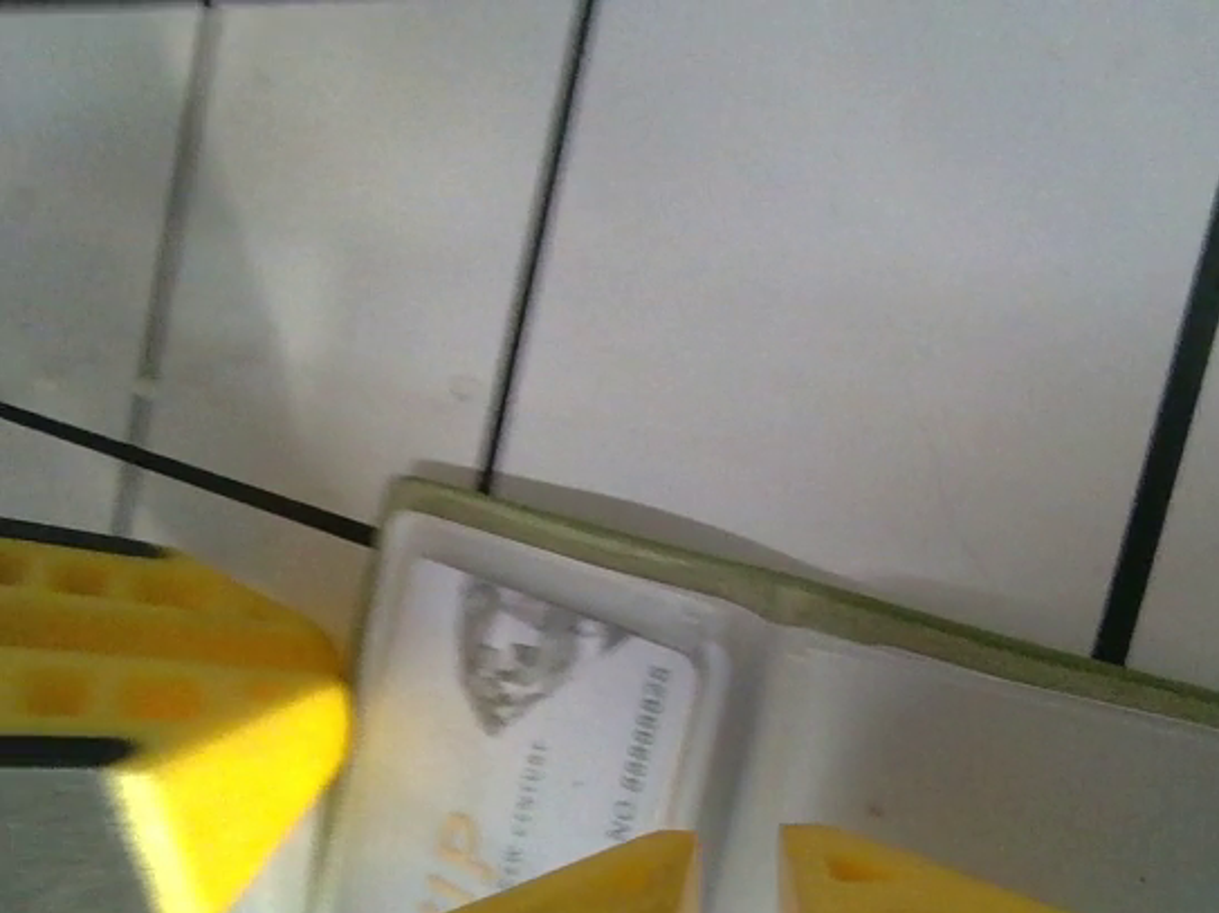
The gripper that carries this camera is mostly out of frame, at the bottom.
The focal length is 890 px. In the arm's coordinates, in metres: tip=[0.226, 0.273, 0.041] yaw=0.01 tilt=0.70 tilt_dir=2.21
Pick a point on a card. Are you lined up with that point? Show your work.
Card: pixel (562, 718)
Spot straight below the gripper: (813, 828)
Gap right in the picture ≈ -0.038 m
Gap up in the picture ≈ 0.012 m
Picture right, in the arm's axes = (cos(yaw), sin(yaw)) = (cos(0.01), sin(0.01)) = (1.000, 0.010)
Picture up, in the arm's axes = (-sin(yaw), cos(yaw)) = (-0.010, 1.000)
Move = gap right · picture right + gap up · picture up = -0.038 · (1.000, 0.010) + 0.012 · (-0.010, 1.000) = (-0.038, 0.012) m
Target = tip + move = (0.226, 0.273) + (-0.038, 0.012) = (0.188, 0.285) m
Distance to move = √((-0.038)² + 0.012²) = 0.040 m
Lined up (within 0.02 m)? 0.040 ≥ 0.02, so no
